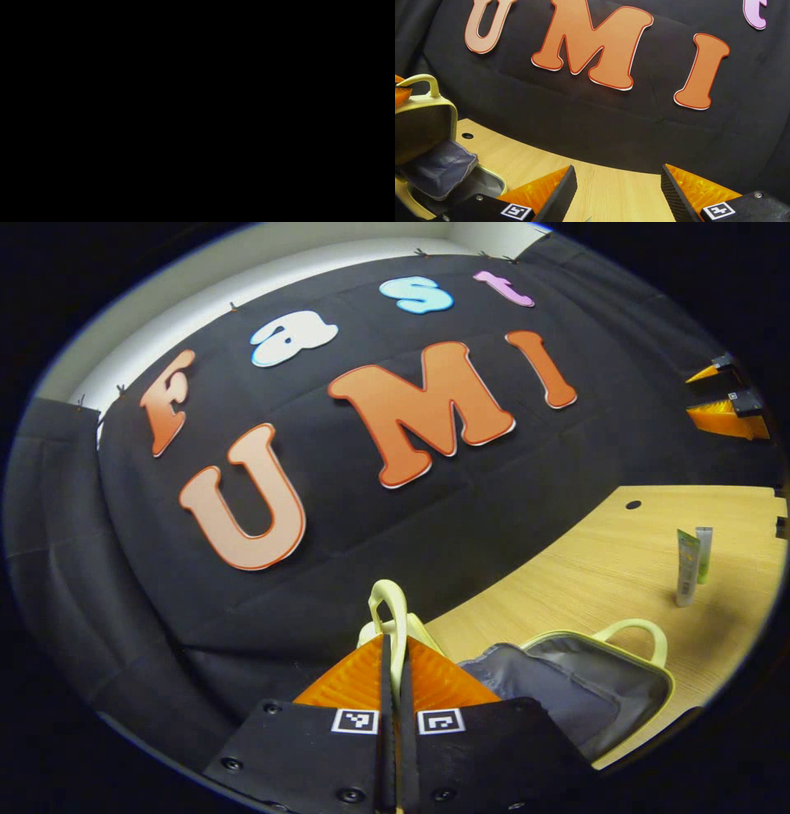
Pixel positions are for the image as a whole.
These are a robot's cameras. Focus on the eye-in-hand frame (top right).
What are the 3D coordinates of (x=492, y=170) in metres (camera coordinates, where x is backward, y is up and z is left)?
(-0.502, -0.232, 0.338)

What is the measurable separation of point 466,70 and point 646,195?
91.3 cm

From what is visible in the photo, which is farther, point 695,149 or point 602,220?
point 695,149

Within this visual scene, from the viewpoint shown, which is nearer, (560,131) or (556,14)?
(556,14)

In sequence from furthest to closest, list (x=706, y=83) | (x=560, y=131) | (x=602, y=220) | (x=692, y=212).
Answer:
(x=560, y=131) → (x=706, y=83) → (x=602, y=220) → (x=692, y=212)

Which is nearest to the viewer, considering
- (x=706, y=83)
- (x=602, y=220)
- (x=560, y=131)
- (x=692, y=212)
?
(x=692, y=212)

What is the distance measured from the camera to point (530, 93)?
0.612 m

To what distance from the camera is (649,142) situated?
62.4 cm

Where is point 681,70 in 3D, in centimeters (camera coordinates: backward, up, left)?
(-52.0, 14.5, -28.8)

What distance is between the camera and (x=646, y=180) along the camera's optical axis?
2.146ft

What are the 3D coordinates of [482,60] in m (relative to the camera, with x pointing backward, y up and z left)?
(-0.600, 0.210, 0.450)

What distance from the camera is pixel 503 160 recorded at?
22.78 inches

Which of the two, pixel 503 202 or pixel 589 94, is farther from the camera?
pixel 589 94

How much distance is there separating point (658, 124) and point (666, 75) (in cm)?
19.5

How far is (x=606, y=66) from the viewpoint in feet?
1.760

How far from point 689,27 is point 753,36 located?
31.5cm

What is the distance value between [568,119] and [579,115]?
4.4 centimetres

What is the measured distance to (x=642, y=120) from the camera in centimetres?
59.3

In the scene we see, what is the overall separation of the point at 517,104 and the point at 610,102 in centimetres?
35.0

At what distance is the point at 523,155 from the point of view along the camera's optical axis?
64.5cm

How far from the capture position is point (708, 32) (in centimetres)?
46.3

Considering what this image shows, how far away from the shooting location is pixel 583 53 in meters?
0.532

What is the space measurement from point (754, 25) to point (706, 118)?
494 millimetres
